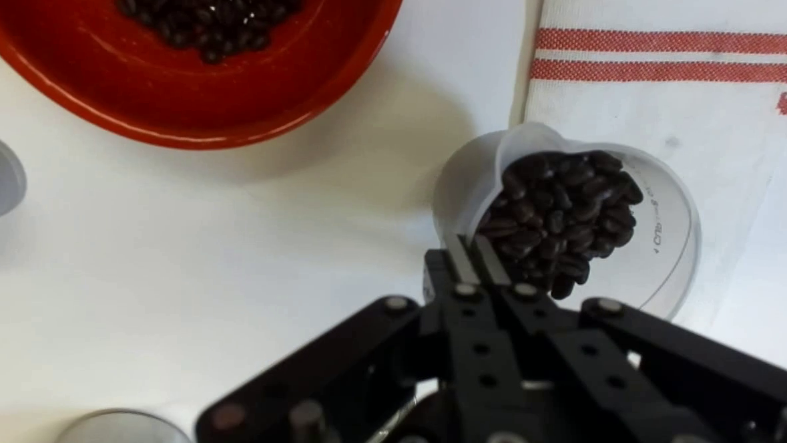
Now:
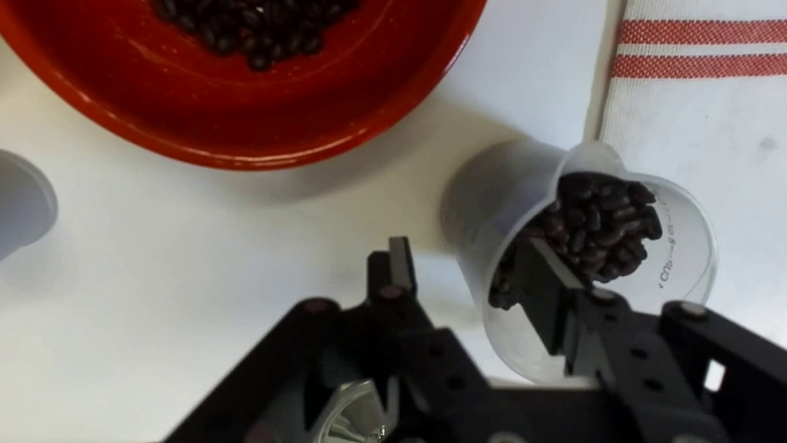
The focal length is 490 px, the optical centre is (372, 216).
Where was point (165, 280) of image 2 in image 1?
[126, 253]
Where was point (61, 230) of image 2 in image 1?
[29, 206]
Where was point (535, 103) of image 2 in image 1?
[463, 100]
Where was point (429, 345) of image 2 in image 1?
on the gripper
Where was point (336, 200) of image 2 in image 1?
[284, 183]
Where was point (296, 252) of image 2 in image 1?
[247, 230]
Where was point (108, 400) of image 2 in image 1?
[71, 366]
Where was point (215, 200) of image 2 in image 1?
[172, 180]
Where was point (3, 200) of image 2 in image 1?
out of view
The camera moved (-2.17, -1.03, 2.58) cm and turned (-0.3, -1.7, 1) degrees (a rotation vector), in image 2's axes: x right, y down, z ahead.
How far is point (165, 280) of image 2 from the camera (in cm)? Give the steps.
Same point in image 1: (126, 253)
Lens distortion: small
With the camera's turn undone = (126, 253) rotated by (0.3, 1.7, -1) degrees = (145, 254)
Shift in y = 254 - 280 = -26 px
Pixels from centre = 254 - 216 = 38 px
Depth = (focal length * move down - pixels from centre * move ahead) / shift = (490 * (-1.03) - 38 * 2.58) / (-26) = (-504.7 - 98.04) / (-26) = -602.74 / (-26) = 23.2 cm
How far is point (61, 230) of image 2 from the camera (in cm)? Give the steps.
Same point in image 1: (29, 206)
Lens distortion: small
With the camera's turn undone = (29, 206) rotated by (0.3, 1.7, -1) degrees = (50, 209)
Shift in y = 209 - 230 = -21 px
Pixels from centre = 209 - 216 = -7 px
Depth = (focal length * move down - pixels from centre * move ahead) / shift = (490 * (-1.03) - (-7) * 2.58) / (-21) = (-504.7 - (-18.06)) / (-21) = -486.64 / (-21) = 23.2 cm
